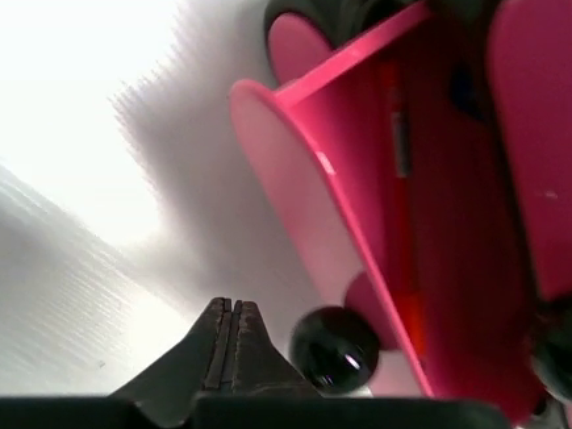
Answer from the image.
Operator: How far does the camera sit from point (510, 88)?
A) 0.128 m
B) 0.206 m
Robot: A) 0.128 m
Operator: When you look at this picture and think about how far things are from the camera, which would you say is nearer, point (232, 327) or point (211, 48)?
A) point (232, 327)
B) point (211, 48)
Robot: A) point (232, 327)
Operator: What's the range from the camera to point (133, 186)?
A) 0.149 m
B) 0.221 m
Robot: B) 0.221 m
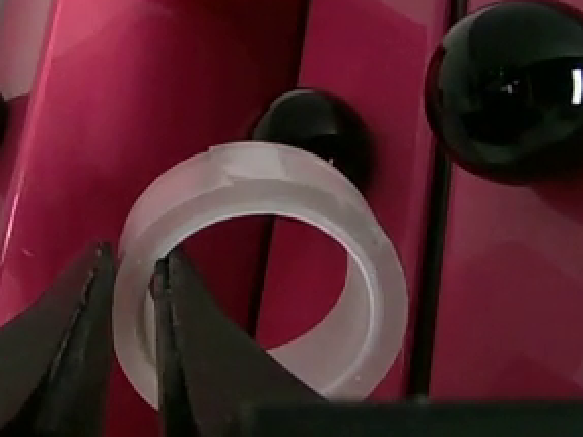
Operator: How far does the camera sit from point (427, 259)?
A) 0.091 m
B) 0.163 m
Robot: B) 0.163 m
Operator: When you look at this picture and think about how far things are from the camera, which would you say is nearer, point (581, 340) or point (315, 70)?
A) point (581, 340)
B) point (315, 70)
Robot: A) point (581, 340)
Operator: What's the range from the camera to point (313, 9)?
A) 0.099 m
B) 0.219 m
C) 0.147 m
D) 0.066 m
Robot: B) 0.219 m
